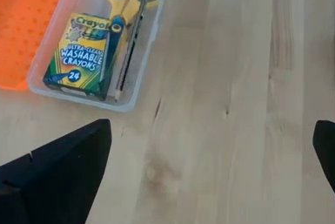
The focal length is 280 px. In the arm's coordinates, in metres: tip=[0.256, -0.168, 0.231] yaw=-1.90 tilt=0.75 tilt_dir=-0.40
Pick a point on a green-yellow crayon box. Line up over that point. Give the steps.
Green-yellow crayon box: at (84, 50)
Spot straight below the gripper: (182, 184)
Gap right in the image: about -0.121 m
Gap up in the image: about 0.150 m
Image right, in the arm's axes = (cos(yaw), sin(yaw)) = (cos(-1.90), sin(-1.90)) = (-0.323, -0.946)
Image up, in the arm's axes = (-sin(yaw), cos(yaw)) = (0.946, -0.323)
Move = gap right * image right + gap up * image up = -0.121 * (-0.323, -0.946) + 0.150 * (0.946, -0.323) = (0.181, 0.066) m
Goal = tip + move = (0.256, -0.168) + (0.181, 0.066) = (0.437, -0.102) m
Distance to move = sqrt(0.181^2 + 0.066^2) = 0.193 m
Lined up before moving (within 0.02 m)? 0.193 >= 0.02, so no
